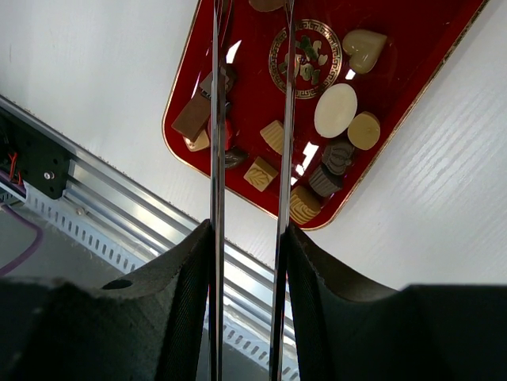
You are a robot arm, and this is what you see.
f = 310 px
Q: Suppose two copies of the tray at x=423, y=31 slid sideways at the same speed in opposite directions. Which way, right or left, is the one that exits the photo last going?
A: left
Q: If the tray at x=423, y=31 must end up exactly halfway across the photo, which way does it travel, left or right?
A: left
